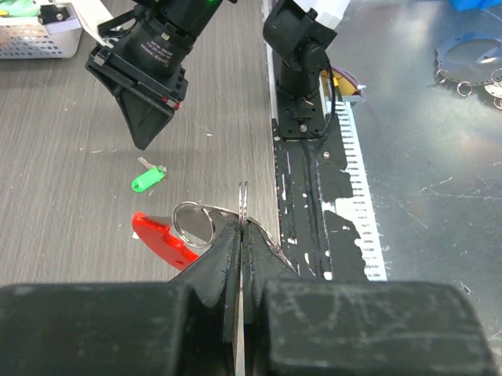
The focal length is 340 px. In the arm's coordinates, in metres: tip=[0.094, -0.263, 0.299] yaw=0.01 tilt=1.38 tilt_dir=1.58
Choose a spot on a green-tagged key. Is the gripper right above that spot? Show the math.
Green-tagged key: at (151, 176)
Where the gripper would land: (251, 321)
Gap right in the image ≈ -0.140 m
Gap up in the image ≈ 0.194 m
Image right, in the arm's axes = (cos(yaw), sin(yaw)) = (cos(0.01), sin(0.01)) = (1.000, 0.010)
Image up, in the arm's axes = (-sin(yaw), cos(yaw)) = (-0.010, 1.000)
Move = gap right · image right + gap up · image up = -0.140 · (1.000, 0.010) + 0.194 · (-0.010, 1.000) = (-0.142, 0.193) m
New position = tip + move = (0.094, -0.263) + (-0.142, 0.193) = (-0.048, -0.070) m
Distance to move = √((-0.142)² + 0.193²) = 0.240 m
Lined up (within 0.02 m)? 0.240 ≥ 0.02, so no
